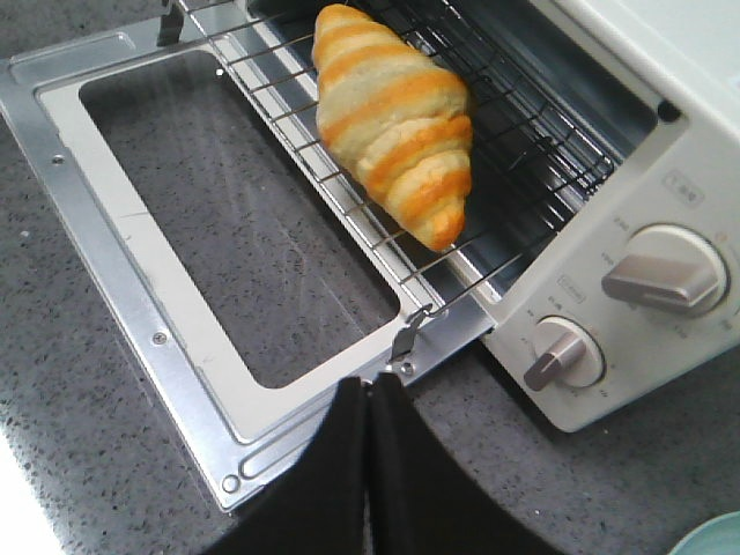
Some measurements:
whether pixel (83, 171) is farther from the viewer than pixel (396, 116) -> Yes.
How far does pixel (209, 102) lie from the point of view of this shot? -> 395 mm.
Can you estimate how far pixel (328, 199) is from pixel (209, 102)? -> 141 mm.
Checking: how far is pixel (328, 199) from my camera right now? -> 315 mm.
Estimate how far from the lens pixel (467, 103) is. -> 282 mm.
